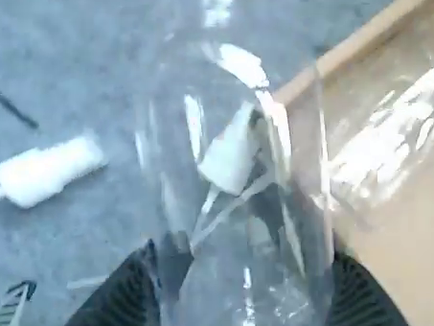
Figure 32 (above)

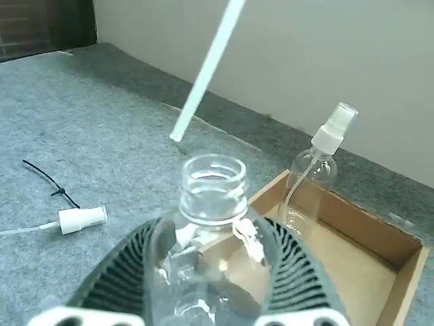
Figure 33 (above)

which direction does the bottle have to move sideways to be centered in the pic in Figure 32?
Left

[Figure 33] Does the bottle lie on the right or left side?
Right

